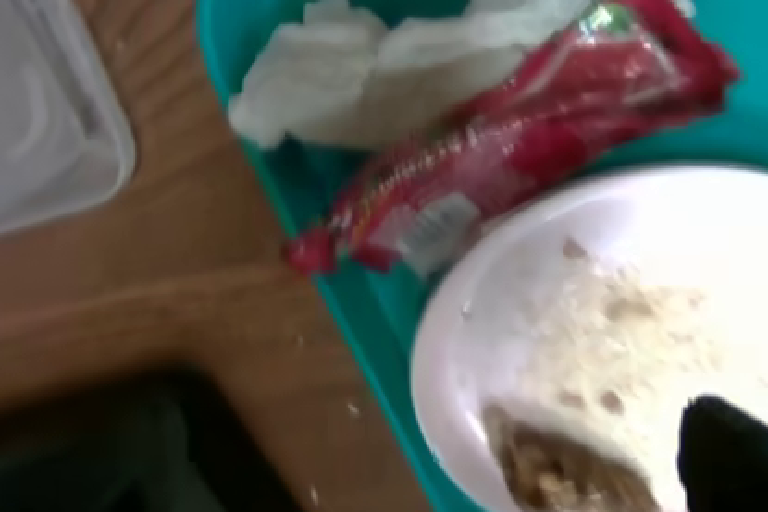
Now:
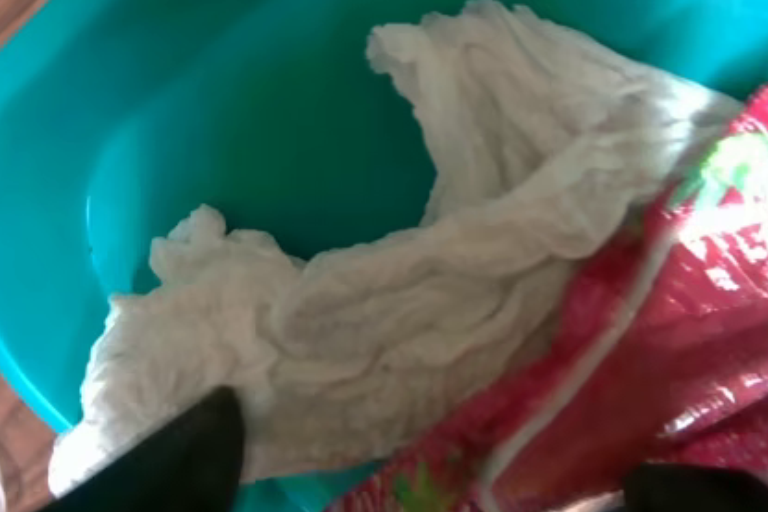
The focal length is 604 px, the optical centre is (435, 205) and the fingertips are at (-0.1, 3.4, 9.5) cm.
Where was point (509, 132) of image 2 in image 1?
out of view
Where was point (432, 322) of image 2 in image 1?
[451, 69]
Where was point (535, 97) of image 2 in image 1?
out of view
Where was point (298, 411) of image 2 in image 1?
[370, 109]
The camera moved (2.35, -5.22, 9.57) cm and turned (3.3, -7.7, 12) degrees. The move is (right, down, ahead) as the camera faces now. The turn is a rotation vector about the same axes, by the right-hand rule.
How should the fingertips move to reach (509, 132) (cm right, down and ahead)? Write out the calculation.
Same point in image 1: out of view, so can't triangulate
Depth ≈ 8.6 cm
Right of the camera = (x - centre x) * depth / focal length = (509 - 435) * 8.6 / 604 = 1.1 cm
Down from the camera = (y - centre y) * depth / focal length = (132 - 205) * 8.6 / 604 = -1.0 cm
From the fingertips = (right, down, depth) - fingertips = (1.1, -1.0, 8.6) - (-0.1, 3.4, 9.5) = (1.2, -4.4, -0.9) cm
Would closing now pinch that exact spot? no
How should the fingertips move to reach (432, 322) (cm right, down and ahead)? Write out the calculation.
Same point in image 1: (451, 69)
Lens distortion: small
Without the rotation = (451, 69) rotated by (-3.3, 7.7, -12) degrees = (507, 95)
Shift in y = 95 - 322 = -227 px
Pixels from centre = 95 - 205 = -110 px
Depth = (focal length * move down - pixels from centre * move ahead) / shift = (604 * (-5.22) - (-110) * 9.57) / (-227) = (-3152.88 - (-1052.7)) / (-227) = -2100.18 / (-227) = 9.3 cm
Right of the camera = (x - centre x) * depth / focal length = (432 - 435) * 9.3 / 604 = 0.0 cm
Down from the camera = (y - centre y) * depth / focal length = (322 - 205) * 9.3 / 604 = 1.8 cm
From the fingertips = (right, down, depth) - fingertips = (0.0, 1.8, 9.3) - (-0.1, 3.4, 9.5) = (0.1, -1.6, -0.2) cm
Would closing now pinch that exact spot? maybe
